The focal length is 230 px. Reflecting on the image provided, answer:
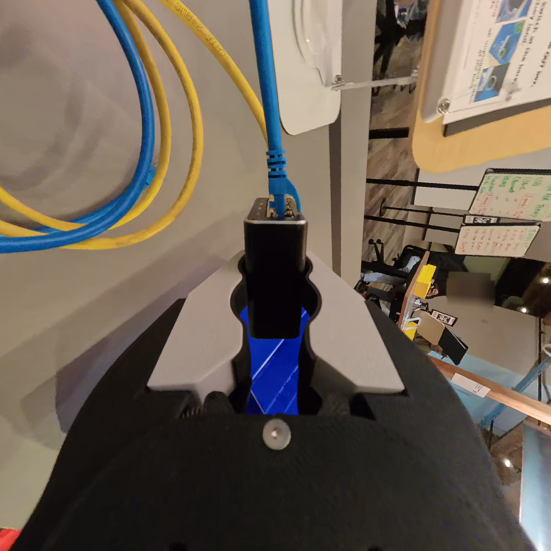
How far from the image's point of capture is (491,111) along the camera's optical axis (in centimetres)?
25.1

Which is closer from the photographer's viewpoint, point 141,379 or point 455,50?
point 141,379

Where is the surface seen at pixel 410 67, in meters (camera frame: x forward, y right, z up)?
(2.481, 1.452, 2.234)

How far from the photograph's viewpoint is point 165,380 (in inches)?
2.52

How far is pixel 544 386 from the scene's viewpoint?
477.2 centimetres

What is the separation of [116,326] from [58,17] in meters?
0.217

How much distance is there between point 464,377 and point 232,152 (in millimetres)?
4803

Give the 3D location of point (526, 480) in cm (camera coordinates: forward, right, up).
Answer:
(286.6, 311.2, -253.9)

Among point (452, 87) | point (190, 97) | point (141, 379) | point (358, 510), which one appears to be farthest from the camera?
point (452, 87)

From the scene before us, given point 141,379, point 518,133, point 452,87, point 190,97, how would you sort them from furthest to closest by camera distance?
1. point 518,133
2. point 452,87
3. point 190,97
4. point 141,379

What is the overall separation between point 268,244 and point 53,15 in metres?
0.195

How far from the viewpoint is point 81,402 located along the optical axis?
21.0 cm

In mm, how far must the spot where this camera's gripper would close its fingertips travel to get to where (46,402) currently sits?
225

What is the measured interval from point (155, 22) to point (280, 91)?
0.215 metres

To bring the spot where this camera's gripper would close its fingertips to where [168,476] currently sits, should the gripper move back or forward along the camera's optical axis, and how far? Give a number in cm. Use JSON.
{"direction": "back", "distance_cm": 10.9}

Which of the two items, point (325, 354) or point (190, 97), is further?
point (190, 97)

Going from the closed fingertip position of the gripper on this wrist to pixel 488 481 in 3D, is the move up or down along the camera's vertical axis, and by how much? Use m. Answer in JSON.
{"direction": "down", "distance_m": 0.056}

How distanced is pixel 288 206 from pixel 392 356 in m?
0.076

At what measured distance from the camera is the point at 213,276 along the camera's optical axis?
0.106 meters

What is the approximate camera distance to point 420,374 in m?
0.066

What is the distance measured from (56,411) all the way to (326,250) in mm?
481

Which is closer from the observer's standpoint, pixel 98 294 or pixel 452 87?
pixel 98 294

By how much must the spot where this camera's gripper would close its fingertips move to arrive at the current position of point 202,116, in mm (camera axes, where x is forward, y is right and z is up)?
(71, -71, 139)

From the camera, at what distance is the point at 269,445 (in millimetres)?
49

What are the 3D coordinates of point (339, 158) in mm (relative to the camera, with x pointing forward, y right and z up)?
(454, 126, 230)

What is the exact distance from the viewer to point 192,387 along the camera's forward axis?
62 millimetres

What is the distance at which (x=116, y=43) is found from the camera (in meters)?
0.162
